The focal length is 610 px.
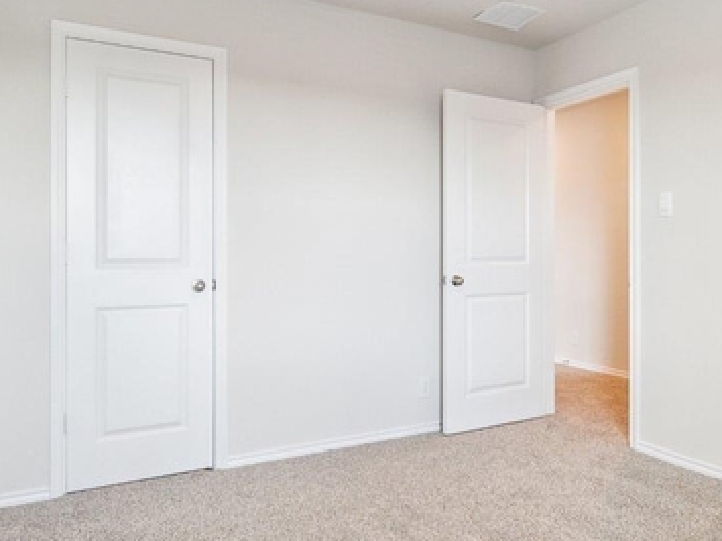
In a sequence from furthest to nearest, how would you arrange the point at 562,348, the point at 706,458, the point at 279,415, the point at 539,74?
the point at 562,348, the point at 539,74, the point at 279,415, the point at 706,458

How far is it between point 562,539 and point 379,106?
8.14 ft

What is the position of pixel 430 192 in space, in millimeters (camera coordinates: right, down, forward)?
(440, -481, 3756)

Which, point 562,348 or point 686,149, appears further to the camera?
point 562,348

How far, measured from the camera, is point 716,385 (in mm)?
2813

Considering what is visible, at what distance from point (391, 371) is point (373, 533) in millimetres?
1336

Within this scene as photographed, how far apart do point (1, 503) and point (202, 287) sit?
4.00ft

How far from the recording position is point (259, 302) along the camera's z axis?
3.33m

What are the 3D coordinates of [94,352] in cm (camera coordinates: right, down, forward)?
(-120, 38, 304)

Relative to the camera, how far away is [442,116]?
3.73 metres

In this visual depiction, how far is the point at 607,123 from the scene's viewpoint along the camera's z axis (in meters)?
5.43

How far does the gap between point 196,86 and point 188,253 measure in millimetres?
822

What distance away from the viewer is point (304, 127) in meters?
3.41

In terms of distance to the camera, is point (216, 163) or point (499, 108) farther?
point (499, 108)

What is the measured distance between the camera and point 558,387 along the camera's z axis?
4.81 m

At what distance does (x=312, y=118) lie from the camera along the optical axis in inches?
135

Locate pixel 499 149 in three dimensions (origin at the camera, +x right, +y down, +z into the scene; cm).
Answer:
(89, -77, 382)

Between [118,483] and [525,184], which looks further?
[525,184]

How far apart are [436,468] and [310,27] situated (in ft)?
8.03

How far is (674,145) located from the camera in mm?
3016

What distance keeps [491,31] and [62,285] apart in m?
2.76

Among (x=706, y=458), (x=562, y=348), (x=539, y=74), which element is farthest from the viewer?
(x=562, y=348)

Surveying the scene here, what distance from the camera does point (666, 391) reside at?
10.1 feet
